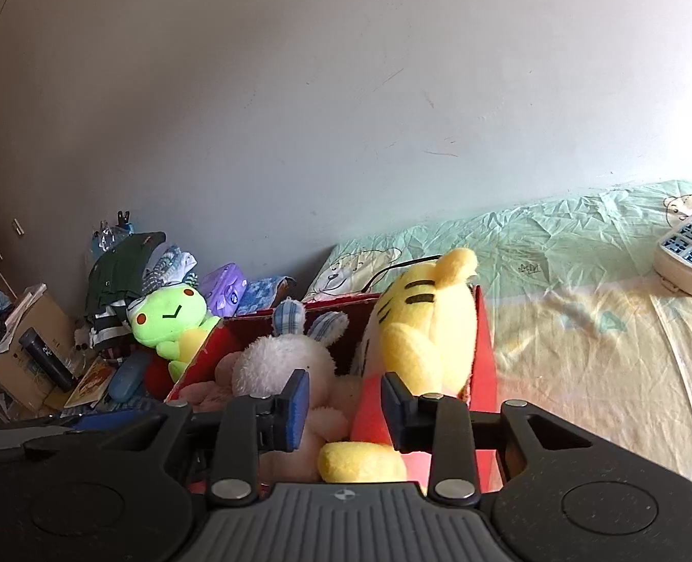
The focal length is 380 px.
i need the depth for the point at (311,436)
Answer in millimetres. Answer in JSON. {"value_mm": 253}
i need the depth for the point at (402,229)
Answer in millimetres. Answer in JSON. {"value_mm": 745}
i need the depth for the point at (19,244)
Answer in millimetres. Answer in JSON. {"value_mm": 1364}
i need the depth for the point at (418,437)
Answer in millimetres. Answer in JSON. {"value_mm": 95}
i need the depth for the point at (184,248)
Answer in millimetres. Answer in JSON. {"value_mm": 973}
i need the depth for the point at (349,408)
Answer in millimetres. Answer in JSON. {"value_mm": 270}
